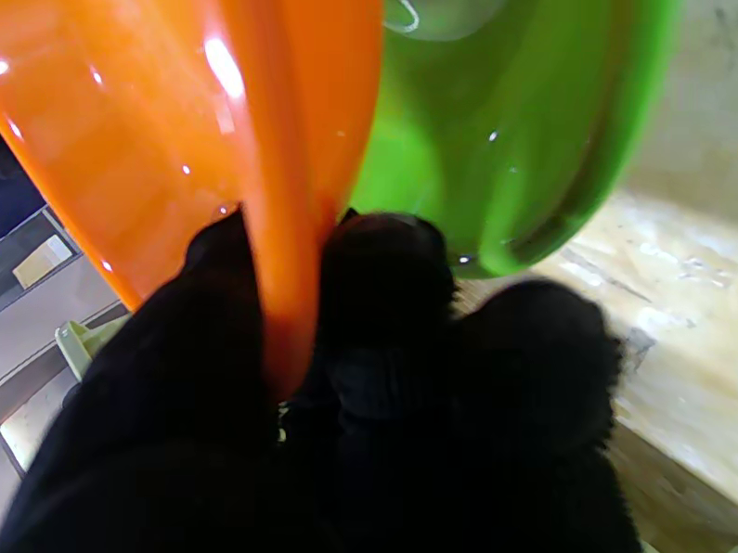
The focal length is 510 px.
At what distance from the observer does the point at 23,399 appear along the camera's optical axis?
2.380ft

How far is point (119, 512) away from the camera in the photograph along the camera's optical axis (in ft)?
0.162

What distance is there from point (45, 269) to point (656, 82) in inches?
43.29

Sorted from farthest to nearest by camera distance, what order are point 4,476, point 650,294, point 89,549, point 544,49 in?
1. point 4,476
2. point 650,294
3. point 544,49
4. point 89,549

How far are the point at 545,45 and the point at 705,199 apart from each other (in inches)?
2.21

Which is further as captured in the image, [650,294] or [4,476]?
[4,476]

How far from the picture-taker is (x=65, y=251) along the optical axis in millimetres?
974

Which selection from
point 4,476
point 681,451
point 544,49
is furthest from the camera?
point 4,476

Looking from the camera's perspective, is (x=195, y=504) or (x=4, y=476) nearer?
(x=195, y=504)

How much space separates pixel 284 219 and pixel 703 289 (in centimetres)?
13.5

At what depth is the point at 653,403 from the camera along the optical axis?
20.9cm

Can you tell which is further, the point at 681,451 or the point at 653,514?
the point at 653,514

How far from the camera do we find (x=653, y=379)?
0.198m

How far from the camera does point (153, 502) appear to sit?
0.051 m

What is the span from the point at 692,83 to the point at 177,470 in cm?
12.5

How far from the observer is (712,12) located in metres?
0.101

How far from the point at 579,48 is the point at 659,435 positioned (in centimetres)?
17.9

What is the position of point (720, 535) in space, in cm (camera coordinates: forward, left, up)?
(23.8, -16.1, -11.9)

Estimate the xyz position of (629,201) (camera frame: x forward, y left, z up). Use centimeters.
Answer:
(14.8, -7.4, 2.1)

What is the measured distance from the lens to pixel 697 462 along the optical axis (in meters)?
0.214

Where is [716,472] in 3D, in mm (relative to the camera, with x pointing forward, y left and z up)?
(209, -139, -79)

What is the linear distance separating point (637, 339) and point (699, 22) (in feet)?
0.385

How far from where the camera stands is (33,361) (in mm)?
760
